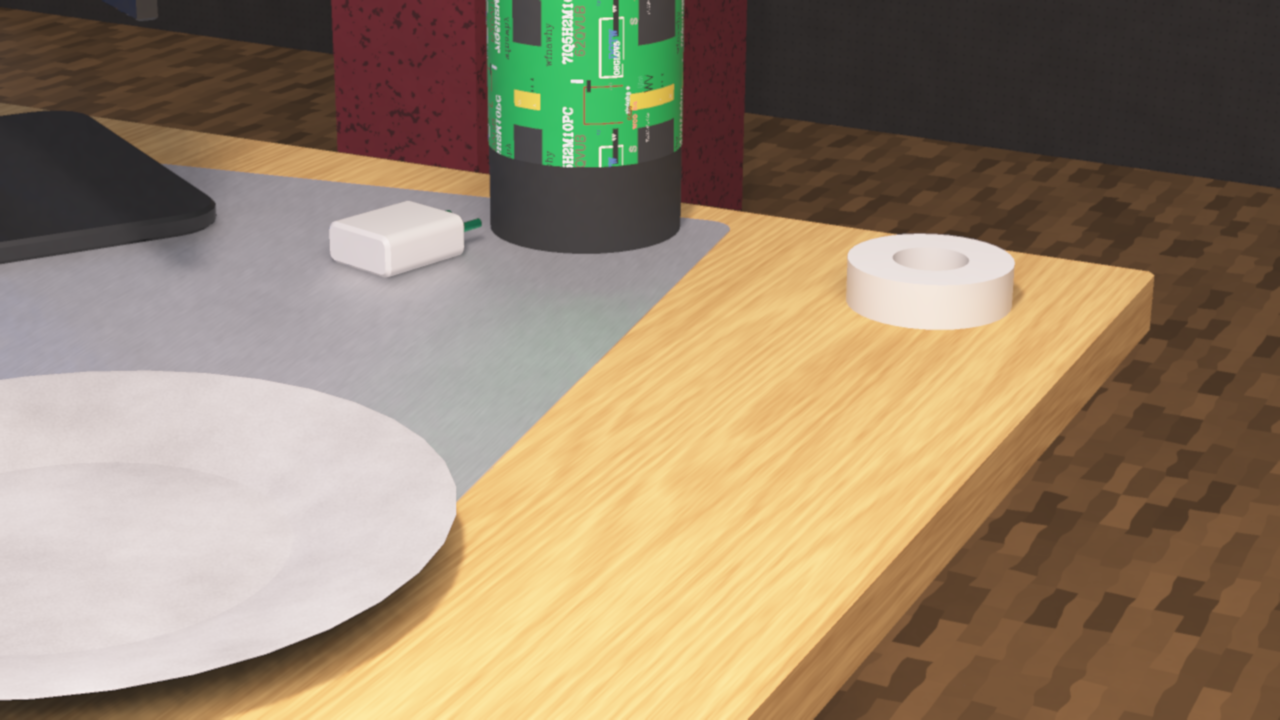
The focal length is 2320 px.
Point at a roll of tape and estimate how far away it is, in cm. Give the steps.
Position in the image: (930, 281)
Opposite edges: (847, 276), (1012, 286)
Apparent size = √((1012 - 847)² + (286 - 276)²) = 165 px
True size ≈ 6.7 cm
Distance = focal length × true size / apparent size = 2320 × 6.7 / 165 = 94.2 cm
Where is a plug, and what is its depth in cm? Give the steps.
Position in the image: (398, 238)
Opposite edges: (332, 257), (461, 220)
Apparent size = √((461 - 332)² + (257 - 220)²) = 134 px
True size ≈ 5.8 cm
Distance = focal length × true size / apparent size = 2320 × 5.8 / 134 = 100.4 cm
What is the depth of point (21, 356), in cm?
90.3
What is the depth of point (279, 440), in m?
0.80
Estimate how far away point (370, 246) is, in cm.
99.6
